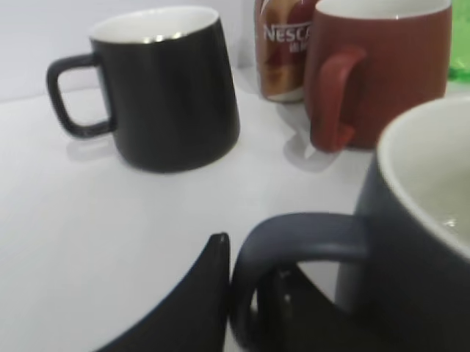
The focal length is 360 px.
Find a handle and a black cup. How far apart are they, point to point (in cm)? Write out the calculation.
Handle: at (332, 133), depth ≈ 19.6 cm
Black cup: at (160, 59), depth ≈ 19.6 cm
Offset in the image plane ≈ 10.1 cm
Depth offset = 19.6 - 19.6 = 0.0 cm
Total distance = √(offset in the image plane² + depth offset²) = √(10.1² + 0.0²) = 10.1 cm
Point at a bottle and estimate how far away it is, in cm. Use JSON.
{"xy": [283, 21], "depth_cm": 27.3}
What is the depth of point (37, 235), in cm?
19.4
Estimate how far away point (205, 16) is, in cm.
23.7
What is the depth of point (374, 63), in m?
0.200
